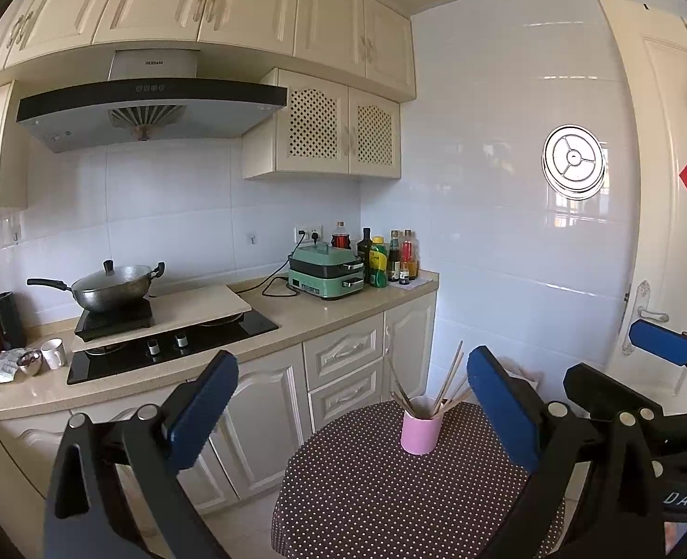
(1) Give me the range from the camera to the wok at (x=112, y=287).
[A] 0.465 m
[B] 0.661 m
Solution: [B] 0.661 m
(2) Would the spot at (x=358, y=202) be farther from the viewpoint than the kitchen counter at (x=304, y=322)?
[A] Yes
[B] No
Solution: [A] Yes
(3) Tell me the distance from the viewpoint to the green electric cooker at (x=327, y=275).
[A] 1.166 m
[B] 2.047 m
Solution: [A] 1.166 m
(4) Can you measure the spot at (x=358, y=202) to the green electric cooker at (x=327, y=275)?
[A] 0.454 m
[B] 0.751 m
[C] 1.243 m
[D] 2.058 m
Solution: [B] 0.751 m
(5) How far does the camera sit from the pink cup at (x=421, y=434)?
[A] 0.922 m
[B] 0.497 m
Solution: [B] 0.497 m
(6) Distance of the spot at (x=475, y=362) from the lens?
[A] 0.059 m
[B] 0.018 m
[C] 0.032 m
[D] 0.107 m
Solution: [D] 0.107 m
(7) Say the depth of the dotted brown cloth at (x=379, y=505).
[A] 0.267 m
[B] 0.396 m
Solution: [B] 0.396 m
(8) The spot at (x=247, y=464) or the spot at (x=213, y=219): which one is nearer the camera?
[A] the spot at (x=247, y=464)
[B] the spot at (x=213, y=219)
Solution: [A] the spot at (x=247, y=464)
